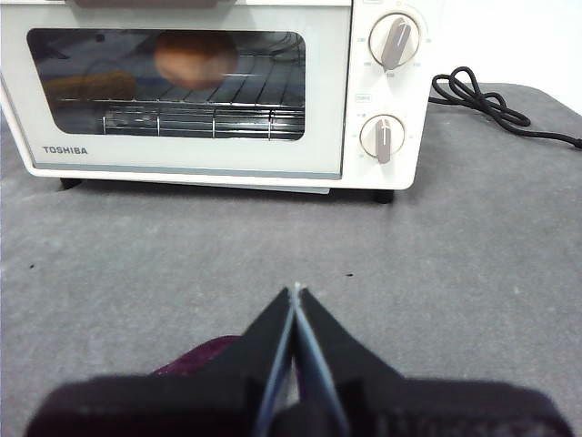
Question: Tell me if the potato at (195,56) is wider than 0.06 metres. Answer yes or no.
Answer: No

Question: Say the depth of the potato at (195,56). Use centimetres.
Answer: 32.7 centimetres

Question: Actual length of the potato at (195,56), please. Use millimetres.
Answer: 65 millimetres

